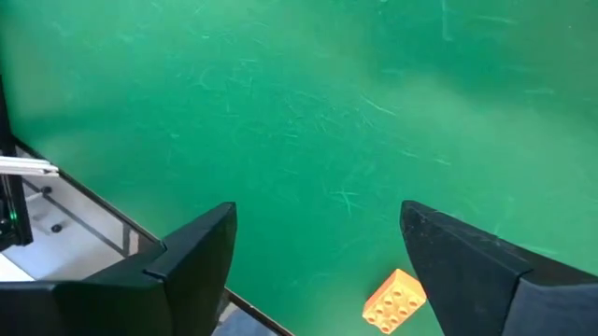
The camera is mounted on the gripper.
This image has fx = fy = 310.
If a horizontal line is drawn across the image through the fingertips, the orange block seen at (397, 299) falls below it.
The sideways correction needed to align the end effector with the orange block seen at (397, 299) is 83mm right.
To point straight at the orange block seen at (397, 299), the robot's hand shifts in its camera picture down.
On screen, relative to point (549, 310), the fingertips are higher.
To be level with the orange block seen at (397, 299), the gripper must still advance 127mm.
